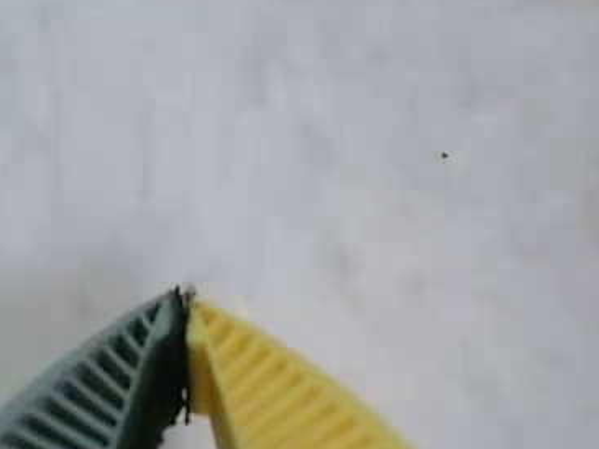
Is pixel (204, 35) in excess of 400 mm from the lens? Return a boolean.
false

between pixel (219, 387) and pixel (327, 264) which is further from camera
That would be pixel (327, 264).

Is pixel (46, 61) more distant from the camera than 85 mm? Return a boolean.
true

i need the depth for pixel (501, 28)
I'd say 159 mm.

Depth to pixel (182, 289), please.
Estimated at 150 mm.

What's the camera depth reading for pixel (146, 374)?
108 mm or so.

